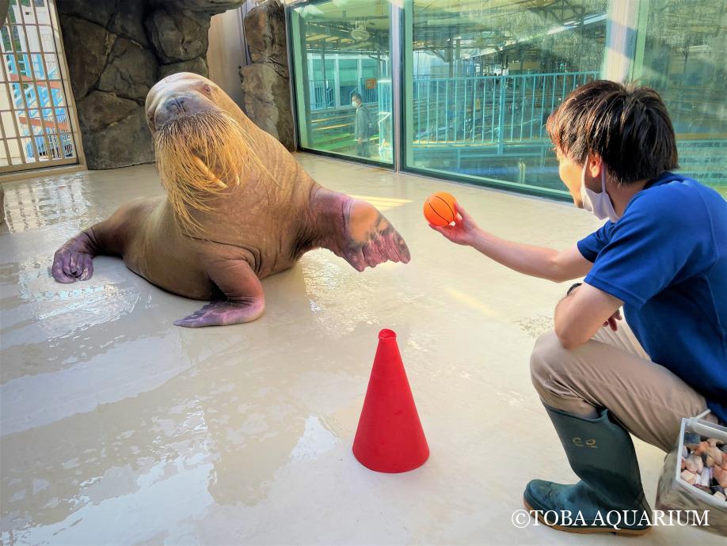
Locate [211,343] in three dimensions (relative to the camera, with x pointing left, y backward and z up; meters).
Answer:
(0.67, -2.52, -0.31)

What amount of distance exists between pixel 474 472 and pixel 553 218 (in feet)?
10.3

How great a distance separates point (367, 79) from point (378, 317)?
5.37 metres

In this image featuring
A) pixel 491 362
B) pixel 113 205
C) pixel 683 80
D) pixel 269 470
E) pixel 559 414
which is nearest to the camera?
pixel 559 414

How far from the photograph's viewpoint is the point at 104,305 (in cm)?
299

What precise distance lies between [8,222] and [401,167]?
4.11 m

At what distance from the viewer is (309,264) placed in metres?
3.60

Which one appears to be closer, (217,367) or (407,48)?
(217,367)

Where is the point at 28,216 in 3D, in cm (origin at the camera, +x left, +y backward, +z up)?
(300, -511, 51)

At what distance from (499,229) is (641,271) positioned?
10.0 feet

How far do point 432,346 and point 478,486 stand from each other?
34.7 inches

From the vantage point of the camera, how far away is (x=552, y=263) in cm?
172

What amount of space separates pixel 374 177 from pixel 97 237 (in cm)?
353

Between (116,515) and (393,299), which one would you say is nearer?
(116,515)

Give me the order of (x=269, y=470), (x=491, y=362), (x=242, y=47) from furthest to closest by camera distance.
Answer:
(x=242, y=47) > (x=491, y=362) > (x=269, y=470)

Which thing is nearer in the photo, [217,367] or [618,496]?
[618,496]

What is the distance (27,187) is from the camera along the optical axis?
6762mm

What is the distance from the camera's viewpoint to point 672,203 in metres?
1.12

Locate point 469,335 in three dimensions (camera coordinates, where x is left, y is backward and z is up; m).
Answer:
(-0.46, -2.49, -0.28)

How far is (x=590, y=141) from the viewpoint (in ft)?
4.20

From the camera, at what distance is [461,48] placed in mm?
5797

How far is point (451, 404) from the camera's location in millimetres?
1972

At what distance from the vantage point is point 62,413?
2041mm
